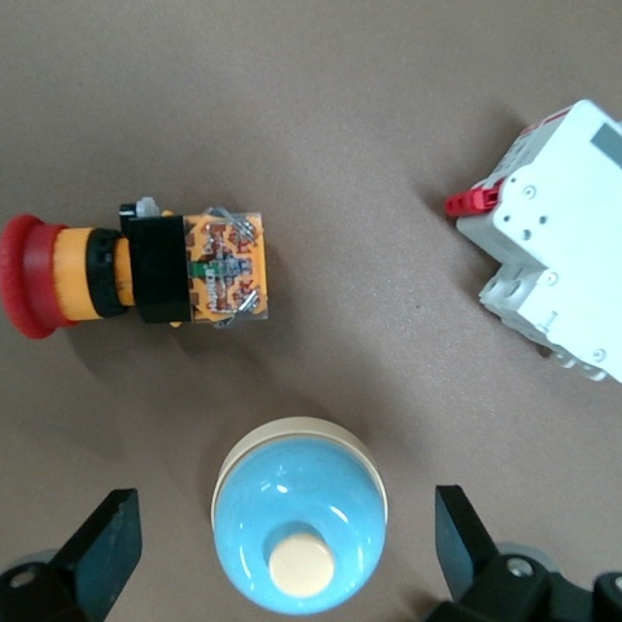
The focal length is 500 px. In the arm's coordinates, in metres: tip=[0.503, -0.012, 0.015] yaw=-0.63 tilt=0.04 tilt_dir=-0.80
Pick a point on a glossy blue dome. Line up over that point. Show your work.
Glossy blue dome: at (296, 485)
Spot straight below the gripper: (287, 495)
Offset right in the picture: about 0.003 m
Offset up in the picture: about 0.006 m
Picture right, in the arm's axes = (cos(yaw), sin(yaw)) = (cos(-0.63), sin(-0.63)) = (0.808, -0.589)
Picture up, in the arm's axes = (-sin(yaw), cos(yaw)) = (0.589, 0.808)
Move = offset right * picture right + offset up * picture up = 0.003 * (0.808, -0.589) + 0.006 * (0.589, 0.808) = (0.006, 0.003) m
New position = tip + move = (0.503, -0.012) + (0.006, 0.003) = (0.509, -0.009) m
Distance to move = sqrt(0.006^2 + 0.003^2) = 0.007 m
Lined up to begin with (within 0.02 m)? 0.007 < 0.02, so yes
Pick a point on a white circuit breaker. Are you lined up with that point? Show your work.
White circuit breaker: at (600, 210)
Spot straight below the gripper: (287, 495)
Offset right in the picture: about 0.094 m
Offset up in the picture: about 0.090 m
Picture right, in the arm's axes = (cos(yaw), sin(yaw)) = (cos(-0.63), sin(-0.63)) = (0.808, -0.589)
Picture up, in the arm's axes = (-sin(yaw), cos(yaw)) = (0.589, 0.808)
Move = offset right * picture right + offset up * picture up = 0.094 * (0.808, -0.589) + 0.090 * (0.589, 0.808) = (0.129, 0.017) m
New position = tip + move = (0.503, -0.012) + (0.129, 0.017) = (0.632, 0.005) m
Distance to move = sqrt(0.129^2 + 0.017^2) = 0.130 m
Lined up (within 0.02 m)? 0.130 >= 0.02, so no
